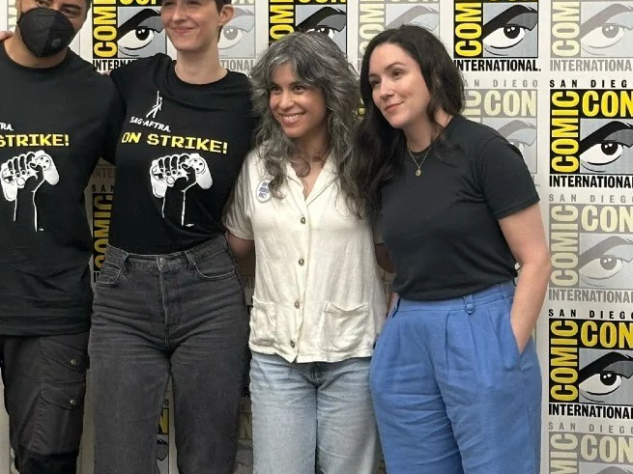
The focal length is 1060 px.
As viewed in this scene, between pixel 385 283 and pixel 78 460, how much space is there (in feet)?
3.49

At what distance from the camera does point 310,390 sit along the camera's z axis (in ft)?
8.62

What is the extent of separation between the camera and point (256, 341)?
2.66 meters

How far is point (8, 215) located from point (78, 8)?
0.57 m

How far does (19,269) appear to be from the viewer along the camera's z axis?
2.70 meters

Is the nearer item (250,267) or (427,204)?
(427,204)

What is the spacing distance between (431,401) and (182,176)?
2.72ft

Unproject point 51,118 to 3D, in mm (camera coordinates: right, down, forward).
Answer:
(-679, -305, 2719)

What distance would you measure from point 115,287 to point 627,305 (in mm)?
1365

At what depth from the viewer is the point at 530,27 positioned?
288cm

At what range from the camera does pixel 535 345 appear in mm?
2854

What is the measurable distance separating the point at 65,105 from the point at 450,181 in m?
1.02

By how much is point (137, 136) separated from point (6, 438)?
1102 millimetres

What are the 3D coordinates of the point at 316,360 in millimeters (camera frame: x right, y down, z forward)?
(0, 301, 2570)

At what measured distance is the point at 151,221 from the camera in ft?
8.73

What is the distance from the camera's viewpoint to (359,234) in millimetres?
2593

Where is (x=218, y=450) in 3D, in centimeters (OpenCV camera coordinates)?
(-25, 54, 268)

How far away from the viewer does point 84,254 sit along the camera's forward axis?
2810mm

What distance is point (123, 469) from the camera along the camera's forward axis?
8.67ft
